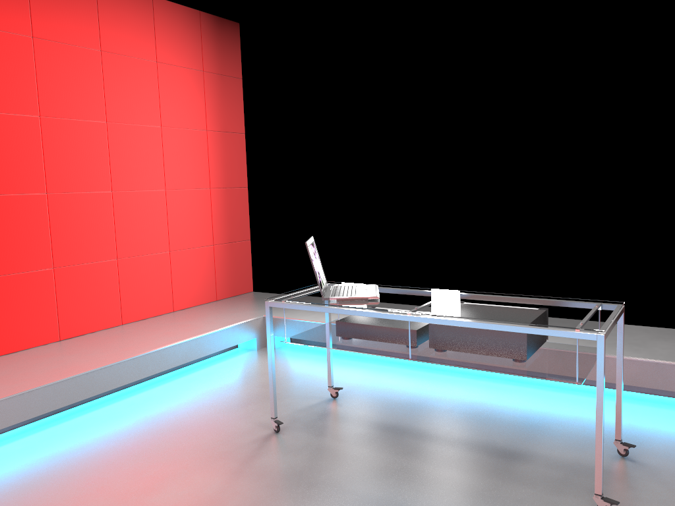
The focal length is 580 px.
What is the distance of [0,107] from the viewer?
360 centimetres

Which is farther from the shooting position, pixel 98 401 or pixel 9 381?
pixel 98 401

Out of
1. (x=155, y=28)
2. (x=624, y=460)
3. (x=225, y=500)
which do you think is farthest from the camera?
(x=155, y=28)

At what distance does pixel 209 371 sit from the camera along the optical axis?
4013 mm

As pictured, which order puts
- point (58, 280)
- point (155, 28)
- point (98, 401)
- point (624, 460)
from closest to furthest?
1. point (624, 460)
2. point (98, 401)
3. point (58, 280)
4. point (155, 28)

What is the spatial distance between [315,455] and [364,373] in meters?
1.19

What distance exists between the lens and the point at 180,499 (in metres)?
2.35

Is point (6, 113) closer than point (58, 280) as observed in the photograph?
Yes

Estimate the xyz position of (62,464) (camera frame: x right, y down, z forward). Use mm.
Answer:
(-1267, 976, 2692)

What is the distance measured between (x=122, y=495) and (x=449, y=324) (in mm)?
1510

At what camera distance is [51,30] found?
3859mm

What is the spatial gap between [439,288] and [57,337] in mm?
2782

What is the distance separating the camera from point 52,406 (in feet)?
10.2

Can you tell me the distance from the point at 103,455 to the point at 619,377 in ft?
7.82

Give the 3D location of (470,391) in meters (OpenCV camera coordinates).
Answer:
(0.78, 0.82, 3.45)

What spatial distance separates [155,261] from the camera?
4.64 metres

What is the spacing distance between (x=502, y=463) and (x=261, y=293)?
334 cm

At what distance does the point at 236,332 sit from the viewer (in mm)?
4289

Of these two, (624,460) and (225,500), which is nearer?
(225,500)

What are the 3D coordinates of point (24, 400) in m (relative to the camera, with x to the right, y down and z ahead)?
(-1.59, 0.75, 2.97)

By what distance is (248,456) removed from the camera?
2.71 m

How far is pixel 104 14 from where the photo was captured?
165 inches

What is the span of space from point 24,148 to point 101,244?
828 millimetres
